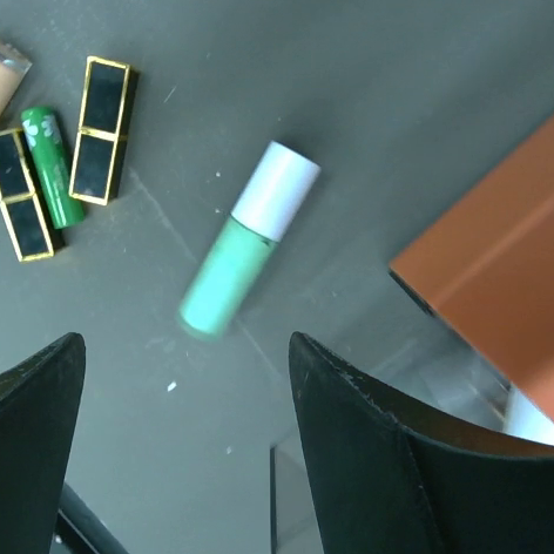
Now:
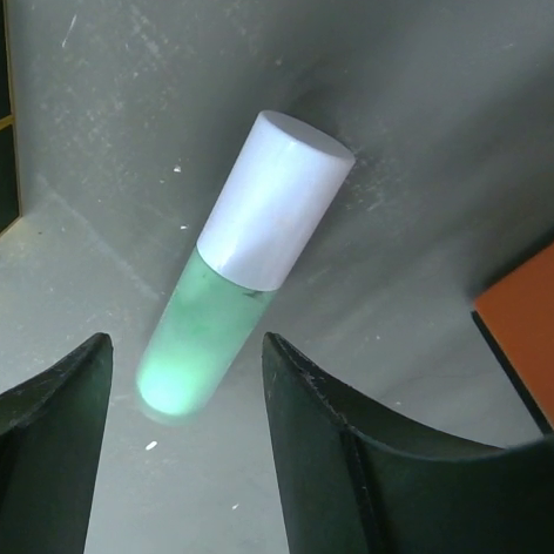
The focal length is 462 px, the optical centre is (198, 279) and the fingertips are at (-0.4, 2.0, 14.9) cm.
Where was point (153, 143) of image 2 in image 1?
[206, 158]
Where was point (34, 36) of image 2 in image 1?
[150, 96]
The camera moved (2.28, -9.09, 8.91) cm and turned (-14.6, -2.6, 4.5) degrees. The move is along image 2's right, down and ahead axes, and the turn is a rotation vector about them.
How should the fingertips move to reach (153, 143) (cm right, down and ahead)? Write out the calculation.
In image 1: (206, 158)
Lens distortion: small
With the camera's turn undone = (206, 158) rotated by (14.6, 2.6, -4.5) degrees = (214, 19)
Disparity in y = 19 − 143 = -124 px
Pixels from centre = 19 − 279 = -260 px
Depth = (focal length × move down − pixels from centre × move ahead) ÷ disparity = (462 × (-9.09) − (-260) × 8.91) ÷ (-124) = (-4199.58 − (-2316.6)) ÷ (-124) = -1882.98 ÷ (-124) = 15.2 cm
Right of the camera = (x − centre x) × depth ÷ focal length = (153 − 198) × 15.2 ÷ 462 = -1.5 cm
Down from the camera = (y − centre y) × depth ÷ focal length = (143 − 279) × 15.2 ÷ 462 = -4.5 cm
From the fingertips = (right, down, depth) − fingertips = (-1.5, -4.5, 15.2) − (-0.4, 2.0, 14.9) = (-1.1, -6.5, 0.3) cm
Is that point where the fingertips would close? no
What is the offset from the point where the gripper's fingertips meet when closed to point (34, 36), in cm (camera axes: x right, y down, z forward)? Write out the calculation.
In image 1: (150, 96)
Lens distortion: small
With the camera's turn undone = (150, 96) rotated by (14.6, 2.6, -4.5) degrees = (144, -53)
Disparity in x = 144 − 34 = 110 px
Pixels from centre = 144 − 198 = -54 px
Depth = (focal length × move right − pixels from centre × move ahead) ÷ disparity = (462 × 2.28 − (-54) × 8.91) ÷ 110 = (1053.36 − (-481.14)) ÷ 110 = 1534.5 ÷ 110 = 13.9 cm
Right of the camera = (x − centre x) × depth ÷ focal length = (34 − 198) × 13.9 ÷ 462 = -4.9 cm
Down from the camera = (y − centre y) × depth ÷ focal length = (36 − 279) × 13.9 ÷ 462 = -7.3 cm
From the fingertips = (right, down, depth) − fingertips = (-4.9, -7.3, 13.9) − (-0.4, 2.0, 14.9) = (-4.5, -9.3, -1.0) cm
Is that point where the fingertips would close? no
